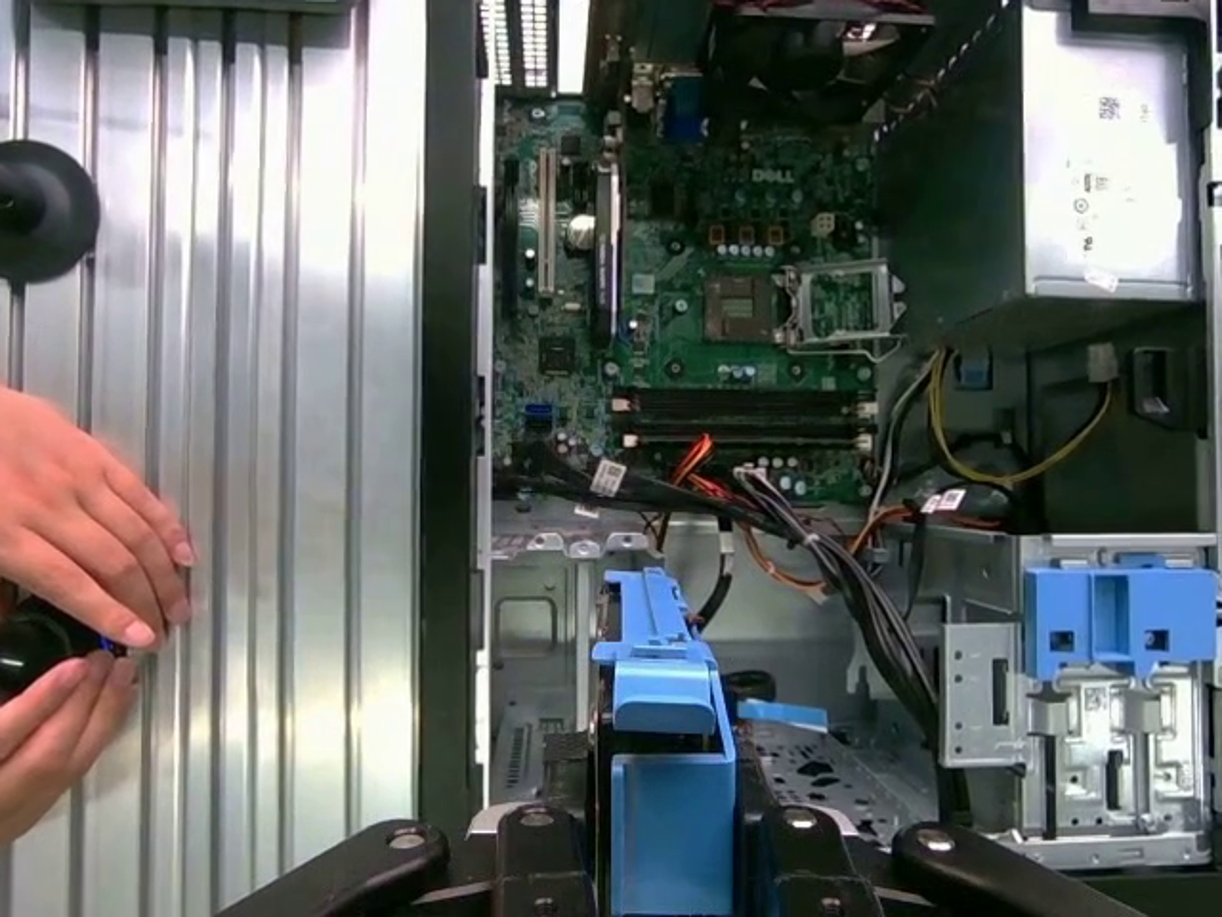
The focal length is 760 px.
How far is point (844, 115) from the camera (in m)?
0.42
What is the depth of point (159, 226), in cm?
45.3
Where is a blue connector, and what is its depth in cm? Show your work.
Position in the image: (1135, 616)
Opposite edges: (1119, 559), (1121, 671)
Apparent span = sqrt((1121 - 1119)**2 + (671 - 559)**2) = 112 px
Real span ~ 4.8 cm
Depth = focal length * real span / apparent span = 760 * 4.8 / 112 = 32.6 cm
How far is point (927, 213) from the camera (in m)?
0.42
